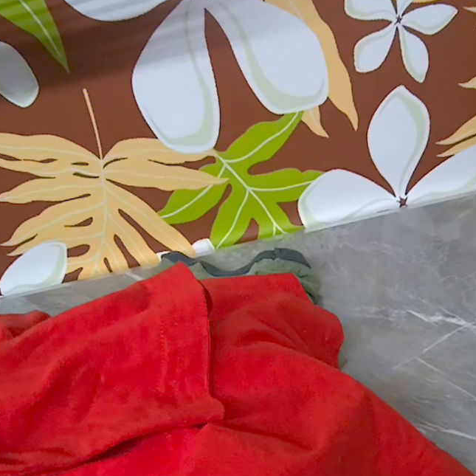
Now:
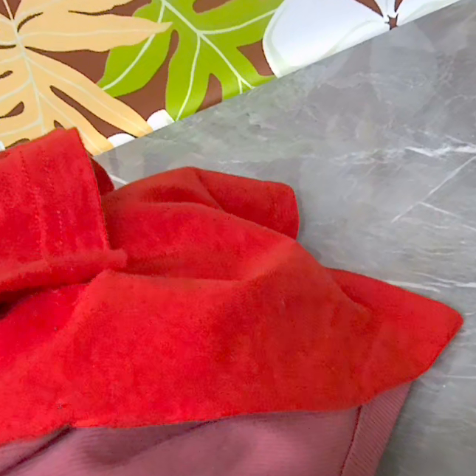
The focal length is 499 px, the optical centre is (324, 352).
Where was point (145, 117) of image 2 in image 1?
[191, 242]
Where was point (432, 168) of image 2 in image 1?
[427, 331]
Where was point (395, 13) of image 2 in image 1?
[405, 196]
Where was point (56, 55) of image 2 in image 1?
[129, 188]
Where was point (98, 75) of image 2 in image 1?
[160, 207]
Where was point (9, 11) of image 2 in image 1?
[101, 153]
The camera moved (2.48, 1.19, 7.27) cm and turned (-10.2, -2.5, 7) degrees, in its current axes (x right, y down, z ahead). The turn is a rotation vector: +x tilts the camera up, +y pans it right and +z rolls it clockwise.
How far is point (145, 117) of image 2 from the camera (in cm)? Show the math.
Same point in image 1: (191, 242)
Lens distortion: small, but non-square pixels can throw off triangulation
Depth by eye ≈ 48.9 cm
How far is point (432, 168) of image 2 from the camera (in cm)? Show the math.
Same point in image 1: (427, 331)
Lens distortion: small, but non-square pixels can throw off triangulation
Depth by eye ≈ 31.4 cm
